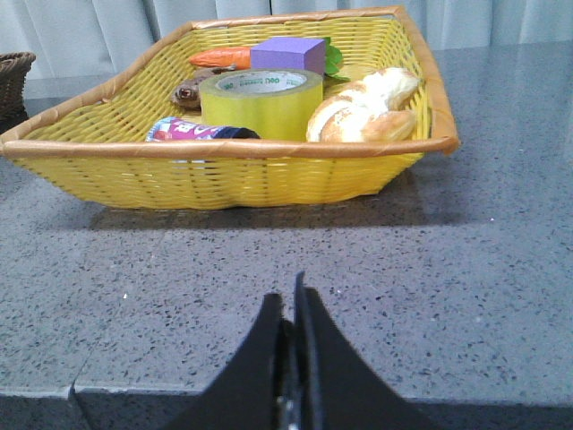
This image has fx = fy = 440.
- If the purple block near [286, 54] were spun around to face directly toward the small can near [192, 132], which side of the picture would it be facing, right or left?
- Left
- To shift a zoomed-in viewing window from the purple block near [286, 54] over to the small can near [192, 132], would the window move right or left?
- Left
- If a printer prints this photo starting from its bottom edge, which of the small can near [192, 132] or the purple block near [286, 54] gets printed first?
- The small can
